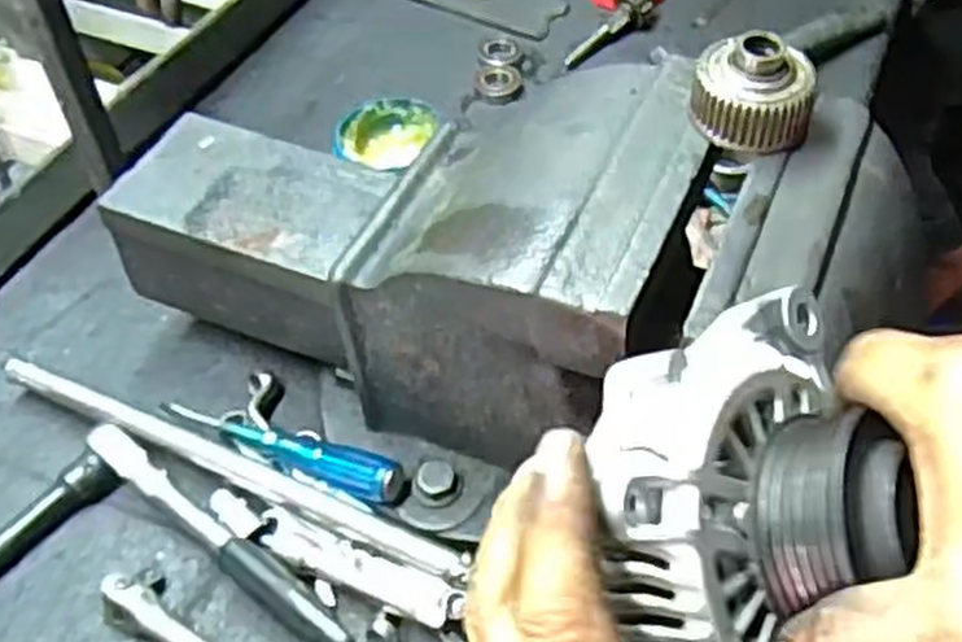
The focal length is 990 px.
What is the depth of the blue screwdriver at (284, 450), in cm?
66.7
